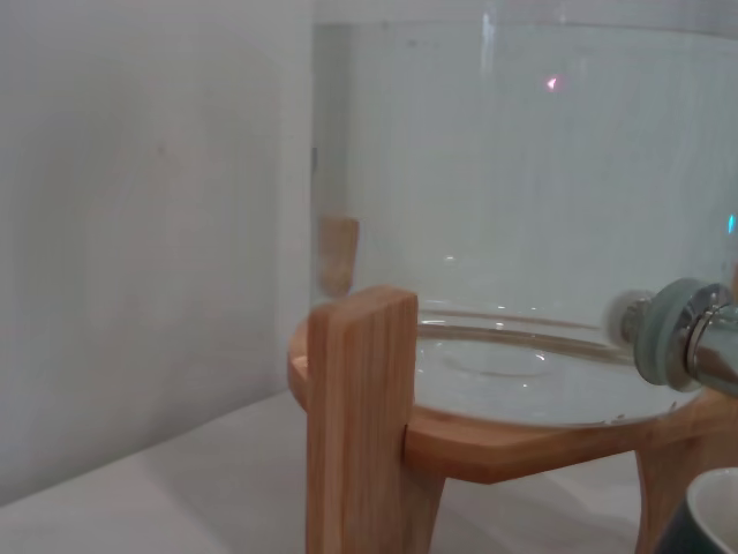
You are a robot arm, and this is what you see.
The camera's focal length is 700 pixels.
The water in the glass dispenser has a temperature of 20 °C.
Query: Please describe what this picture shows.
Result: The picture shows a clear, rounded container with a shiny metallic fitting, held in a wooden frame beside a pale wall, with part of a dark object with a white interior at the lower right.
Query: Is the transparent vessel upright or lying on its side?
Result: The transparent vessel is upright.
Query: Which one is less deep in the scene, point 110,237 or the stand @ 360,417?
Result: stand @ 360,417
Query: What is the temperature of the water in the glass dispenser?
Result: The temperature of the water is 20 °C.
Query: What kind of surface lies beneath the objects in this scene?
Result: The objects are on a plain white surface.
